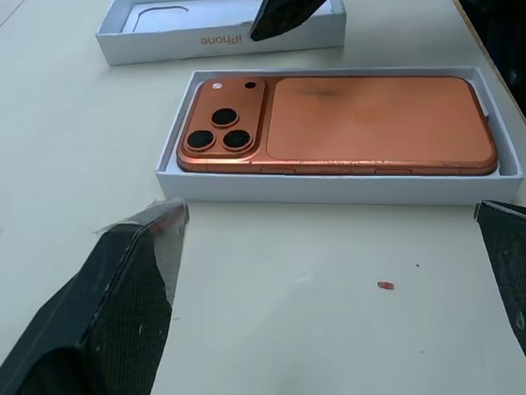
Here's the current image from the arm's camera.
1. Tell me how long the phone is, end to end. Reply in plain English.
Tip to tip, the phone measures about 16.1 centimetres.
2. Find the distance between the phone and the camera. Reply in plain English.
From the look of it, the phone is 22.7 centimetres from the camera.
